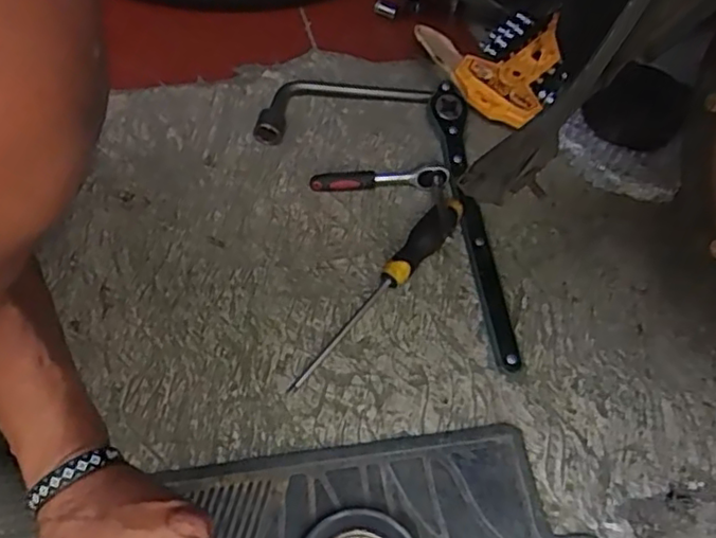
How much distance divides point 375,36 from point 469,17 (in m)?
0.124

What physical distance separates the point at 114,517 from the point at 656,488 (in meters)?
0.445

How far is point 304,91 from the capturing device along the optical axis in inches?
29.86

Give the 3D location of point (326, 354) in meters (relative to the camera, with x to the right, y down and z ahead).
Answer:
(-0.028, 0.077, 0.600)

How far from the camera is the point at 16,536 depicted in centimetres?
45.4

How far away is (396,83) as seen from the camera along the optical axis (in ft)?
2.501

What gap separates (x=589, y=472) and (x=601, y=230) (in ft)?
0.852

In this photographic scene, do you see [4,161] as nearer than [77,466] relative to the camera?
Yes

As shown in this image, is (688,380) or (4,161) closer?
(4,161)

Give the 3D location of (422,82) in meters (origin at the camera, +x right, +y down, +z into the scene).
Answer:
(0.074, -0.216, 0.764)

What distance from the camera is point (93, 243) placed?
2.072ft

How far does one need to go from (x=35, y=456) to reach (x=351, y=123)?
50.1cm

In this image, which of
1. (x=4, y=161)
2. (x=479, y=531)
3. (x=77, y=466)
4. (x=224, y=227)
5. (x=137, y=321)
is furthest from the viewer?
(x=224, y=227)

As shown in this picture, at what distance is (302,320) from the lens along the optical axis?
0.615m

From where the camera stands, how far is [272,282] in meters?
0.637

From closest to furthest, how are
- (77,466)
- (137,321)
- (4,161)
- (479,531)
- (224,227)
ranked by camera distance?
(4,161)
(77,466)
(479,531)
(137,321)
(224,227)

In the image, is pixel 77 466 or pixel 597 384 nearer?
pixel 77 466

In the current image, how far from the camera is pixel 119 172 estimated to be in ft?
2.244

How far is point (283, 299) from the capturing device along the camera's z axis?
2.054ft

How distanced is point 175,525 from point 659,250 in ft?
1.837

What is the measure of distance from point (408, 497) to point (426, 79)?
468 mm

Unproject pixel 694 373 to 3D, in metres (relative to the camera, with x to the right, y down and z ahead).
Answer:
(0.313, 0.097, 0.615)

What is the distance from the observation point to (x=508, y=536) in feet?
1.732
